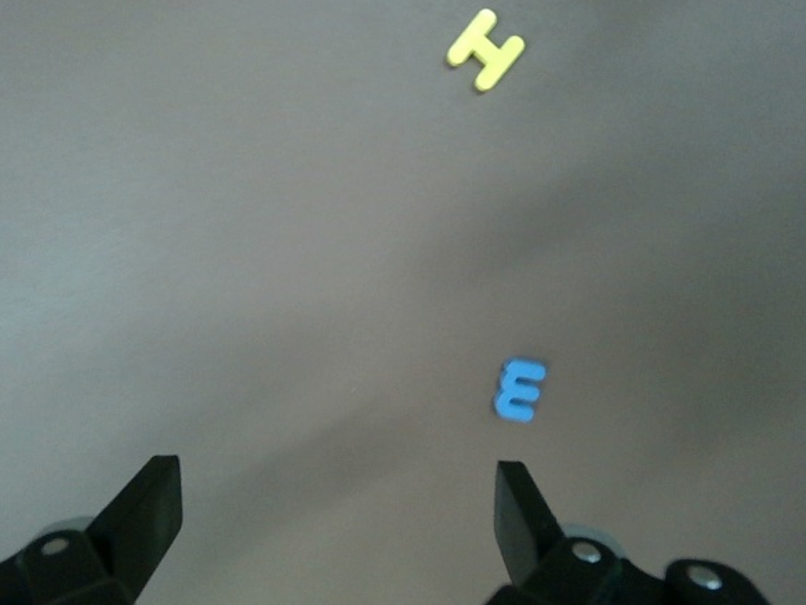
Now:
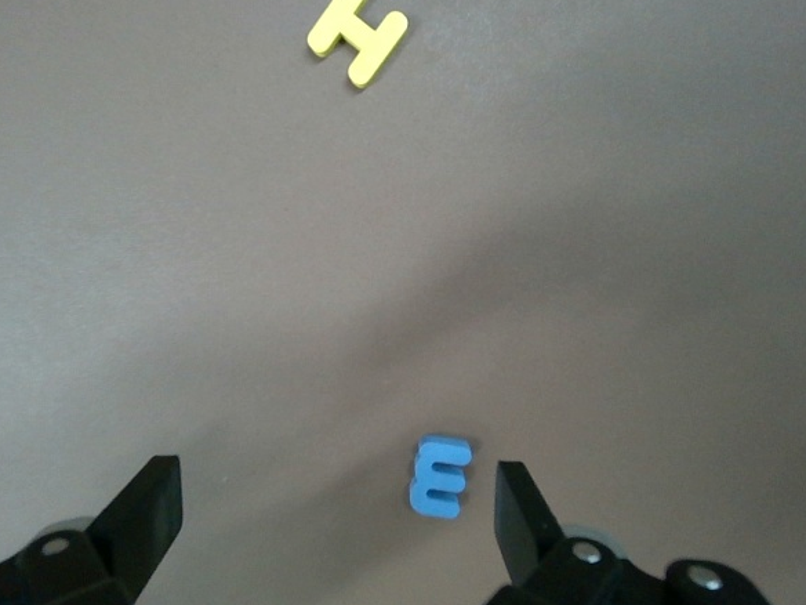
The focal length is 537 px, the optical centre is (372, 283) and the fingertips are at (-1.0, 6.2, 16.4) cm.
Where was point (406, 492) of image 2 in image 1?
[493, 401]
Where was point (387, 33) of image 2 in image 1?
[508, 52]
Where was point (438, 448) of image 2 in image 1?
[520, 367]
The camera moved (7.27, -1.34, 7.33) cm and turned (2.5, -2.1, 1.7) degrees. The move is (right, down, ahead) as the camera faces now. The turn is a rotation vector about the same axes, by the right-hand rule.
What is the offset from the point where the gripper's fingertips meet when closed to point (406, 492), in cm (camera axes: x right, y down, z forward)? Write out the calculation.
Same point in image 1: (493, 401)
Lens distortion: small
With the camera's turn undone = (493, 401) rotated by (-2.5, 2.1, -1.7) degrees = (519, 423)
Shift in x = 519 − 406 = 113 px
Pixels from centre = 519 − 372 = 147 px
Depth = (focal length × move right − pixels from centre × move ahead) / shift = (537 × 7.27 − 147 × 7.33) / 113 = (3903.99 − 1077.51) / 113 = 2826.48 / 113 = 25.0 cm
Right of the camera = (x − centre x) × depth / focal length = (406 − 372) × 25.0 / 537 = 1.6 cm
Down from the camera = (y − centre y) × depth / focal length = (492 − 283) × 25.0 / 537 = 9.7 cm
From the fingertips = (right, down, depth) − fingertips = (1.6, 9.7, 25.0) − (-1.0, 6.2, 16.4) = (2.6, 3.5, 8.6) cm
Between the fingers? no
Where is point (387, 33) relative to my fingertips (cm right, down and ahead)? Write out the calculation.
Same point in image 1: (508, 52)
Lens distortion: small
With the camera's turn undone = (508, 52) rotated by (-2.5, 2.1, -1.7) degrees = (520, 73)
Shift in x = 520 − 387 = 133 px
Pixels from centre = 520 − 372 = 148 px
Depth = (focal length × move right − pixels from centre × move ahead) / shift = (537 × 7.27 − 148 × 7.33) / 133 = (3903.99 − 1084.84) / 133 = 2819.15 / 133 = 21.2 cm
Right of the camera = (x − centre x) × depth / focal length = (387 − 372) × 21.2 / 537 = 0.6 cm
Down from the camera = (y − centre y) × depth / focal length = (33 − 283) × 21.2 / 537 = -9.9 cm
From the fingertips = (right, down, depth) − fingertips = (0.6, -9.9, 21.2) − (-1.0, 6.2, 16.4) = (1.6, -16.1, 4.8) cm
Between the fingers? no
